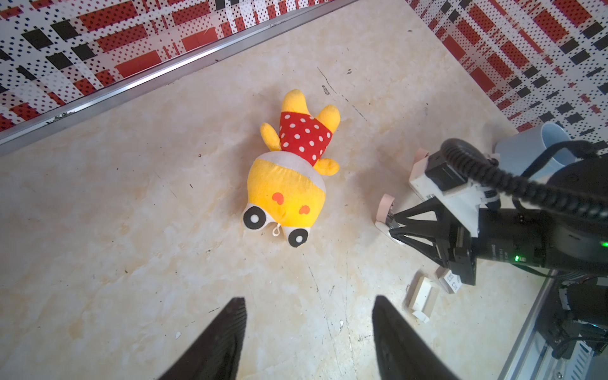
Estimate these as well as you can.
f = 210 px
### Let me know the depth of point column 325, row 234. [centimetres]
35.6

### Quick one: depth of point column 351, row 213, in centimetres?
37.6

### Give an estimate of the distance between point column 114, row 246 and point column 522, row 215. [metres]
0.492

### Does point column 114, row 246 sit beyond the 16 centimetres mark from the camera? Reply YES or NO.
YES.

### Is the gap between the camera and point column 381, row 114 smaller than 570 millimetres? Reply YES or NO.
YES.

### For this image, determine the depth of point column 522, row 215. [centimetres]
22.6

